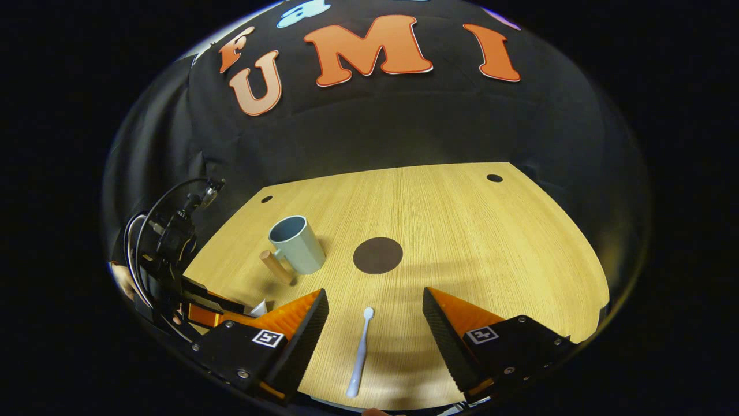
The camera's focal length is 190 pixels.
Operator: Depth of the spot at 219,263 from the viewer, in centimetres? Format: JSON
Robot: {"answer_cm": 37.0}
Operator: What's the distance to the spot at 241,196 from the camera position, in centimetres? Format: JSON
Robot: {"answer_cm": 70.9}
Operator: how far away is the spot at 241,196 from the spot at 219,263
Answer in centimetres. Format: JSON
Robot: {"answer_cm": 45.8}
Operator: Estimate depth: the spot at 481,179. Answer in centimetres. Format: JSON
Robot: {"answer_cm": 46.1}
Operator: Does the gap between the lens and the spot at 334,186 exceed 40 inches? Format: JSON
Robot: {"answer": false}
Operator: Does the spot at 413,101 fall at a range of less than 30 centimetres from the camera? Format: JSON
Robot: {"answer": false}
